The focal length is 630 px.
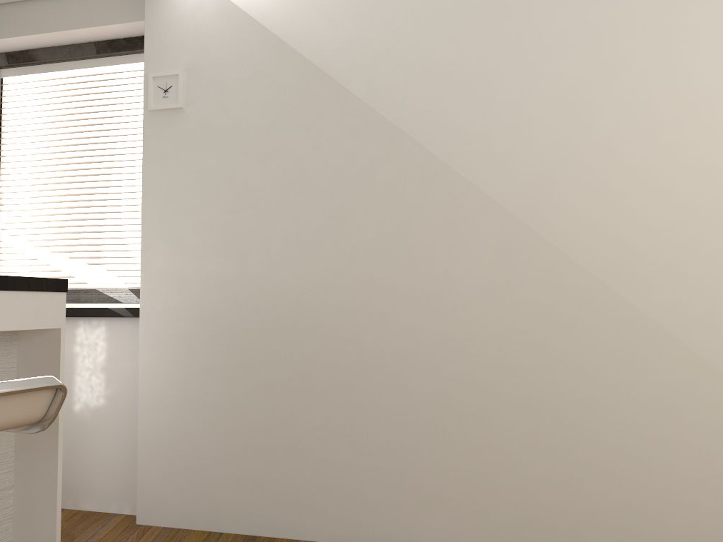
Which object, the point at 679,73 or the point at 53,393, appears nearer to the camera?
the point at 53,393

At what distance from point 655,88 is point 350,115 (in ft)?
4.10

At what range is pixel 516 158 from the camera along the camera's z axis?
263 cm

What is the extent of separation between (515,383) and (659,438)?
0.57 meters

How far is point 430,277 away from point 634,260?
81 cm

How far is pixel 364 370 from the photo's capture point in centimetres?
274

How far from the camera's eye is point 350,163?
2804mm

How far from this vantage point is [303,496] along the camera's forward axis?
109 inches

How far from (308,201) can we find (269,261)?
1.06 ft

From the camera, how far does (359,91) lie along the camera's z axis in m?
2.81

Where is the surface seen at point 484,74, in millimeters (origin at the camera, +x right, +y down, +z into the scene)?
(520, -830, 2676)

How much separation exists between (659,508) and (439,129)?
1.74 metres

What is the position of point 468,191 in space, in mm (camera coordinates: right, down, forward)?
(450, -334, 2669)

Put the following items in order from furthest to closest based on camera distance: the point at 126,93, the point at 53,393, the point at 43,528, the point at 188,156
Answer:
1. the point at 126,93
2. the point at 188,156
3. the point at 43,528
4. the point at 53,393

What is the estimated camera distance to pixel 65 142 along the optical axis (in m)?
11.5

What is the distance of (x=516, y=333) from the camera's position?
2.59 meters

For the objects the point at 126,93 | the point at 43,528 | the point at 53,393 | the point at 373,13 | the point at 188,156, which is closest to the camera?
the point at 53,393

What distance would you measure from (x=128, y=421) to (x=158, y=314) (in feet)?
1.94

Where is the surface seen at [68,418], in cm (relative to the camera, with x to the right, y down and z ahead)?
(-149, 75, 323)

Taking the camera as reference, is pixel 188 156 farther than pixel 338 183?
Yes

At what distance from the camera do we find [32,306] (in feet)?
7.74

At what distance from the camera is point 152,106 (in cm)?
304

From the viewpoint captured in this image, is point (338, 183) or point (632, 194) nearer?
point (632, 194)
